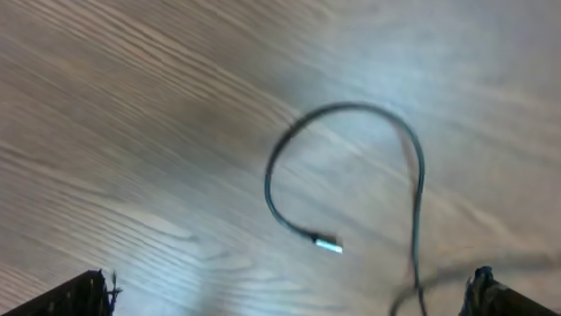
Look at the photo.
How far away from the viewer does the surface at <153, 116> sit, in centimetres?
Somewhere near 36.2 centimetres.
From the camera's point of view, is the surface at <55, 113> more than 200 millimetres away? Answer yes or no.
yes
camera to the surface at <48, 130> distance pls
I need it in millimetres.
Roughly 364 millimetres from the viewpoint.
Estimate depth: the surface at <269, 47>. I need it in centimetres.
I'd say 35.1 centimetres.
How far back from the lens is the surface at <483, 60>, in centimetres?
Approximately 35.5 centimetres.
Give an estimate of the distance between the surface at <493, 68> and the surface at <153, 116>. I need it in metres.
I'd say 0.334 metres.
